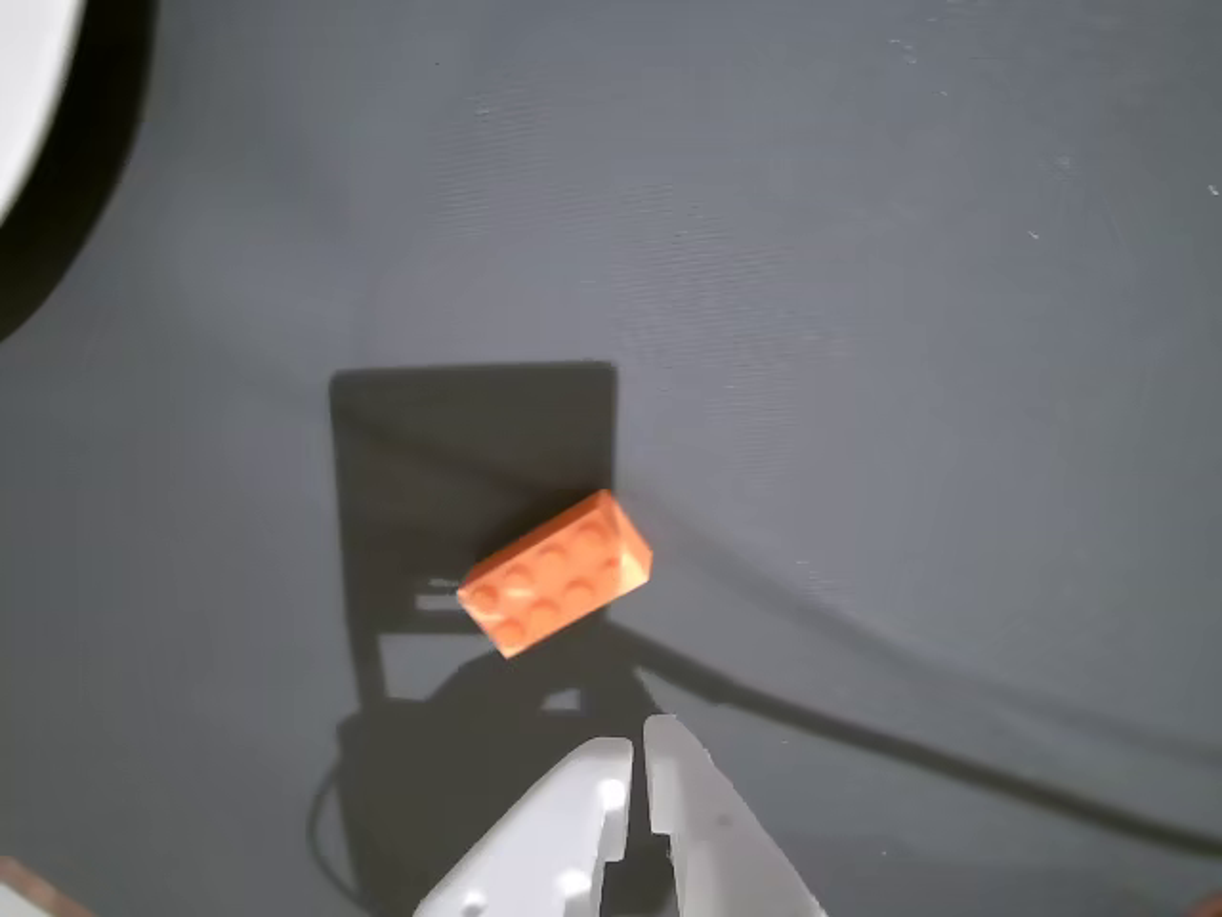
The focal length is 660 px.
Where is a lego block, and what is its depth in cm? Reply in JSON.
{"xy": [556, 570], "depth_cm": 10.8}
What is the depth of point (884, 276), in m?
0.096
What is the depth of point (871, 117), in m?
0.091
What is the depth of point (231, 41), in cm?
10.5
